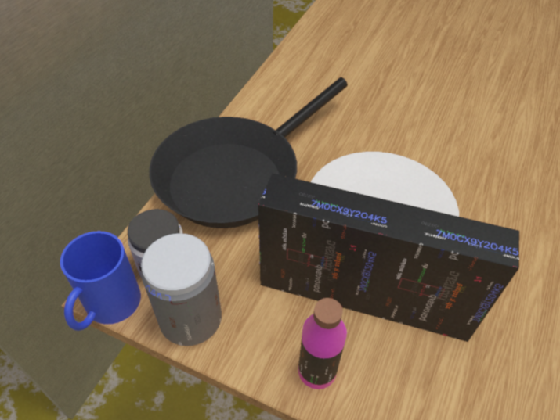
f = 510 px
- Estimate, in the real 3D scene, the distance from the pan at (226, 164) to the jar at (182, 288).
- 0.361 meters
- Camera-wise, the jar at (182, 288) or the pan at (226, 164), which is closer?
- the jar
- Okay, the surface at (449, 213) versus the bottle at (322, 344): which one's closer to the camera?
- the bottle at (322, 344)
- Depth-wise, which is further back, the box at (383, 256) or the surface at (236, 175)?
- the surface at (236, 175)
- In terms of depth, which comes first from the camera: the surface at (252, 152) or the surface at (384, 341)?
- the surface at (384, 341)
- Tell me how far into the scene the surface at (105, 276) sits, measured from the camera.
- 0.619 meters
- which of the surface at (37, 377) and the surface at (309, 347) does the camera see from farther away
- the surface at (37, 377)
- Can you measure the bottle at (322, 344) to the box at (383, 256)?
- 0.129 meters
